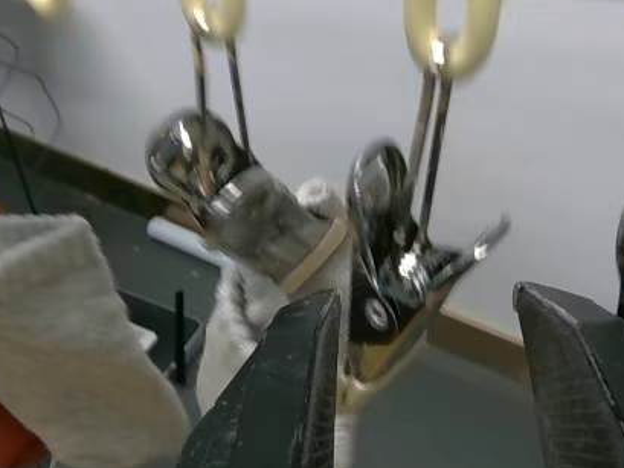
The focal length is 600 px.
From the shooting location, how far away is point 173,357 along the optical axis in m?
1.031

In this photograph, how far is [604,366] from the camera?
0.069 meters

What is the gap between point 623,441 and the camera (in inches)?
2.40

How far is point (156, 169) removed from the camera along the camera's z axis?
248mm

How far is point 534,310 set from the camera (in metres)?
0.095

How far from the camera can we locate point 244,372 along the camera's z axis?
7.7 cm

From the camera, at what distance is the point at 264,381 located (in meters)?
0.074

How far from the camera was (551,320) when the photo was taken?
0.283 feet
